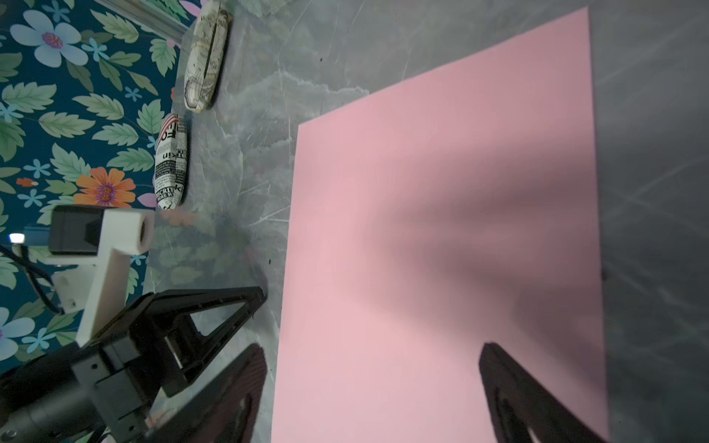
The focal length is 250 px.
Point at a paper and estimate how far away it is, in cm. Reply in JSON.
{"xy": [444, 248], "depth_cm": 13.7}
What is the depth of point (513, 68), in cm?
12.6
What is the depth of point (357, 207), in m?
0.18
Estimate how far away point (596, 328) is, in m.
0.10
